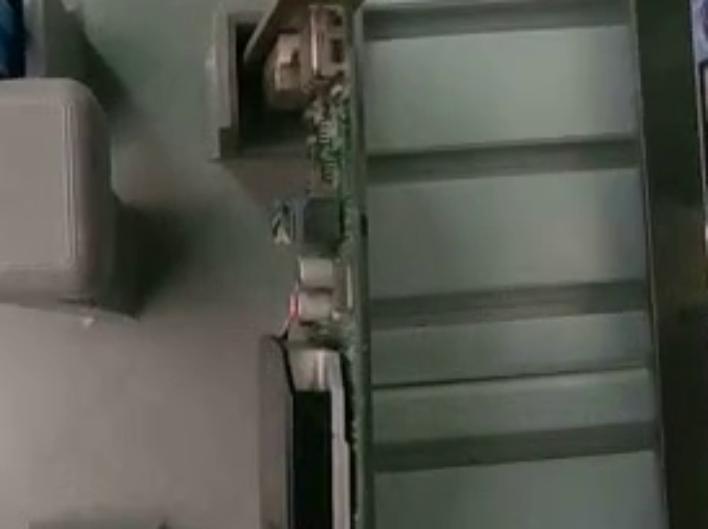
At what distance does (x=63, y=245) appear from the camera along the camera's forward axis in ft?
0.438

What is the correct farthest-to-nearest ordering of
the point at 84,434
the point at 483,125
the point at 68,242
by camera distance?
1. the point at 483,125
2. the point at 84,434
3. the point at 68,242

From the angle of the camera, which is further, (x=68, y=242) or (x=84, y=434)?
(x=84, y=434)

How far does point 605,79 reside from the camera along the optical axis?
0.963 ft

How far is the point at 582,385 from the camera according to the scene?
0.288 metres

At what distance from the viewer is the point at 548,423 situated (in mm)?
287

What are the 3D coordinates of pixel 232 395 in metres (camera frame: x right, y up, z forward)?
(-0.033, -0.036, 0.273)

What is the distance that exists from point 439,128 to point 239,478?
0.111 m

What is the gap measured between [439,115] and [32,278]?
0.571 feet

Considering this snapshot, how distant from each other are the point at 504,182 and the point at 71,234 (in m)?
0.175

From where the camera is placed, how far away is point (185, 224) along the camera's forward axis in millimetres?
275

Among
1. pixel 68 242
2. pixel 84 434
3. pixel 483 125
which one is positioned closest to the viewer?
pixel 68 242

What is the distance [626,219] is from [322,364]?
0.124m

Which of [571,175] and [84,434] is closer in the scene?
[84,434]

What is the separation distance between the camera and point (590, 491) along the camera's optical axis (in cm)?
28.6

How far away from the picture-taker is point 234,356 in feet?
0.898

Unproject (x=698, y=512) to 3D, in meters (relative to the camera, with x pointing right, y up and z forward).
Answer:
(0.091, -0.066, 0.274)

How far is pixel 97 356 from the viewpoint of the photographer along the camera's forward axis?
270 mm

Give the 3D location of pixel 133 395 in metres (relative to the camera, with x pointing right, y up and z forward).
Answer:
(-0.060, -0.035, 0.270)

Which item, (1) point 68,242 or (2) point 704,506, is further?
(2) point 704,506

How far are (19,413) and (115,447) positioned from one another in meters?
0.027

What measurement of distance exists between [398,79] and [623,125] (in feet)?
0.209

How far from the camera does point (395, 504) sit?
0.925ft
